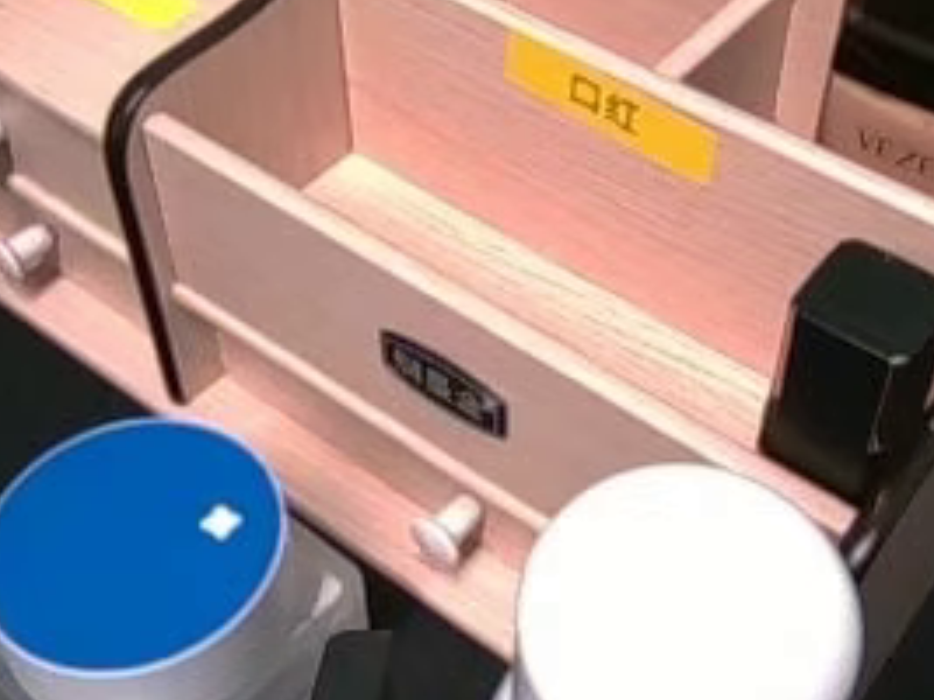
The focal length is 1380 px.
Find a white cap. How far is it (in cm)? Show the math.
Position in the image: (690, 621)
Opposite edges: (520, 658), (859, 671)
Span in the image = sqrt((859 - 520)**2 + (671 - 658)**2) = 339 px
Actual span ~ 3.3 cm
Depth = focal length * actual span / span in the image = 1380 * 3.3 / 339 = 13.4 cm
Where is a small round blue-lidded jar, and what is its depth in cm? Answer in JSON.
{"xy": [131, 561], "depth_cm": 23.9}
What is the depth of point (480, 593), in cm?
29.2
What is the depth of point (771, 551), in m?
0.142
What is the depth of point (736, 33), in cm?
28.8
